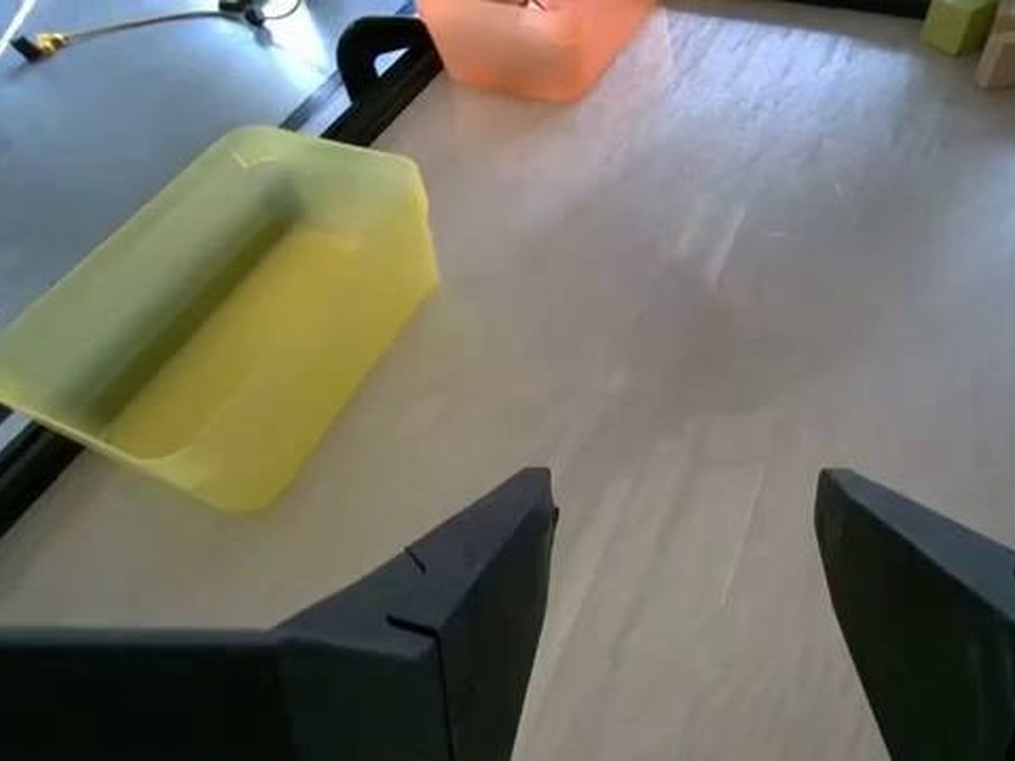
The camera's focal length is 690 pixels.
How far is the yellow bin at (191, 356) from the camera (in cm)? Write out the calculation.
True size ≈ 13.7 cm
Edges: (125, 225), (351, 392)
Size in pixels = √((351 - 125)² + (392 - 225)²) = 281 px
Distance = focal length × true size / size in pixels = 690 × 13.7 / 281 = 33.6 cm
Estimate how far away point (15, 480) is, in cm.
31.5
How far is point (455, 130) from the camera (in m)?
0.46
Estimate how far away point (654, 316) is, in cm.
35.6
